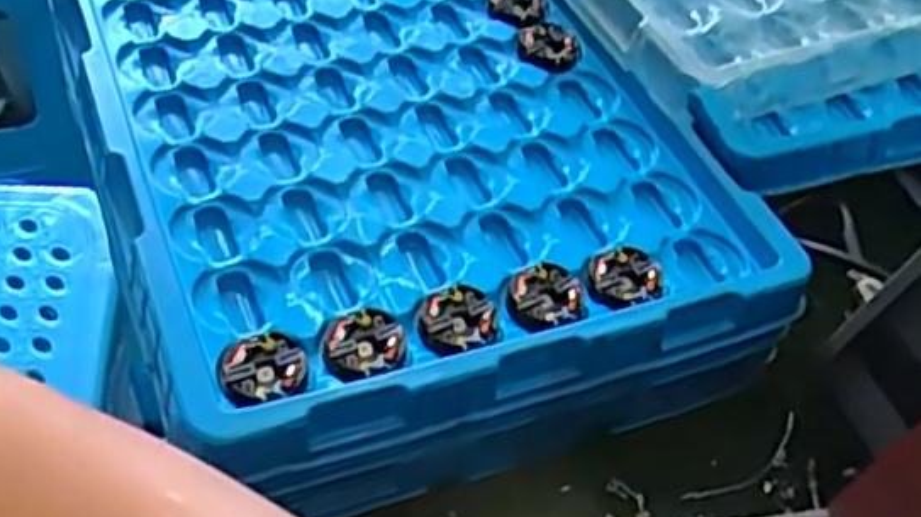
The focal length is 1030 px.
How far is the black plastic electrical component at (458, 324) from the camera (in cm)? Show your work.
Endpoints: (417, 320), (497, 320)
True size ≈ 3.2 cm
Size in pixels = 497 - 417 = 80 px
Distance = focal length * true size / size in pixels = 1030 * 3.2 / 80 = 41.2 cm
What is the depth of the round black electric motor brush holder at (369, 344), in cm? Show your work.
Endpoints: (322, 344), (406, 344)
True size ≈ 3.3 cm
Size in pixels = 406 - 322 = 84 px
Distance = focal length * true size / size in pixels = 1030 * 3.3 / 84 = 40.5 cm
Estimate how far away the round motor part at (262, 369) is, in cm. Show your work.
Endpoints: (218, 378), (307, 358)
True size ≈ 3.4 cm
Size in pixels = sqrt((307 - 218)^2 + (378 - 358)^2) = 91 px
Distance = focal length * true size / size in pixels = 1030 * 3.4 / 91 = 38.5 cm
